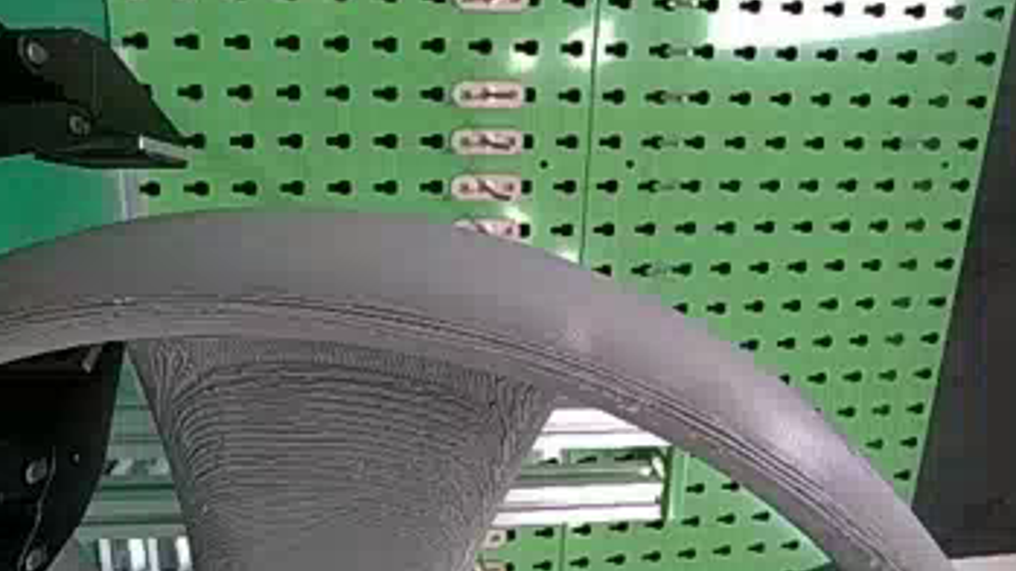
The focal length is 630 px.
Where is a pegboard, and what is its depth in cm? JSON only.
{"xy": [749, 48], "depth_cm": 70.1}
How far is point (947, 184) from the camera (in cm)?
75.7
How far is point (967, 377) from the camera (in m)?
0.909
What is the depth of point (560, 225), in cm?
71.6
